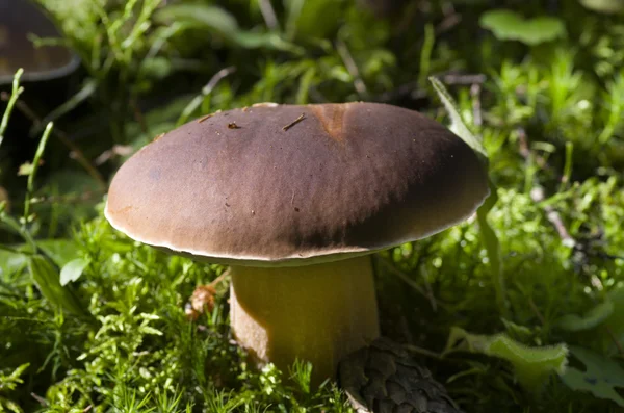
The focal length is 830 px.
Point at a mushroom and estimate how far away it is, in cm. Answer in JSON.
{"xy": [299, 212], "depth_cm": 18.5}
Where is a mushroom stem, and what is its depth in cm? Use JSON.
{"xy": [305, 312], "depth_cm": 21.7}
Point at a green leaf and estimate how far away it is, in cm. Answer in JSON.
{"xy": [488, 203], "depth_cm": 22.7}
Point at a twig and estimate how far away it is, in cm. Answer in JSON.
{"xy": [541, 194], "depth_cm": 31.1}
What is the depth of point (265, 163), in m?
0.192
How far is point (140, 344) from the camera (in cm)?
23.3
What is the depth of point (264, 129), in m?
0.202
